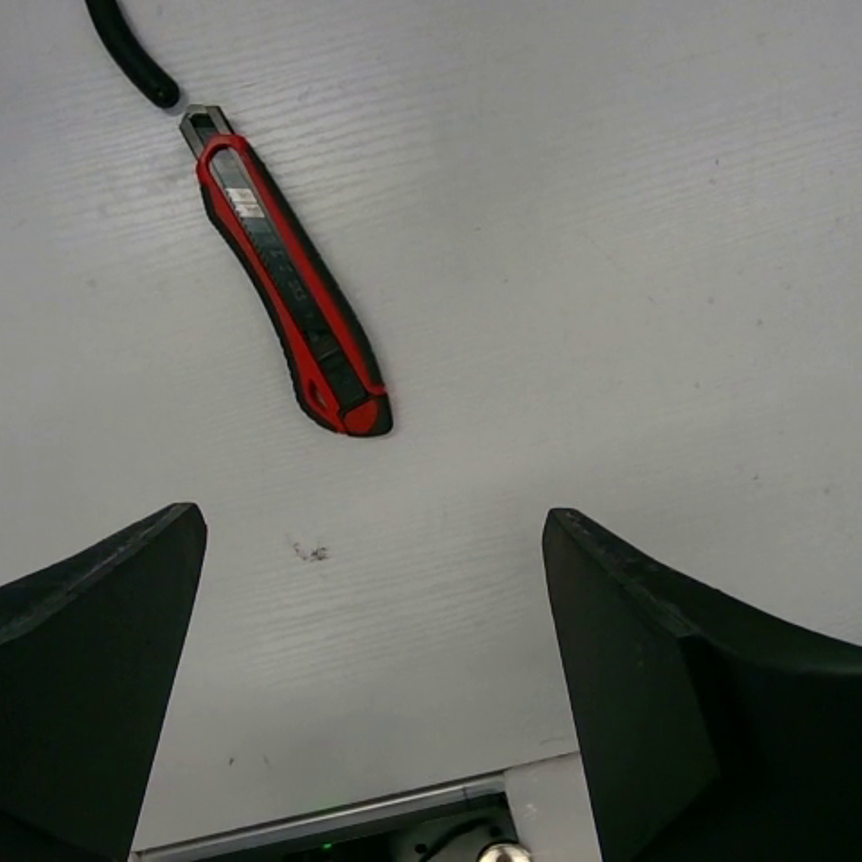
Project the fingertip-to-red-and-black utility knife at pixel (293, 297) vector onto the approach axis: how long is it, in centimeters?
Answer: approx. 15.9 cm
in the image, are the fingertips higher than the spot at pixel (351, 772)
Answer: yes
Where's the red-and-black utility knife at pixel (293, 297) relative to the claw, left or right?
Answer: left
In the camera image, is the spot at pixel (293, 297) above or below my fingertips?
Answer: above
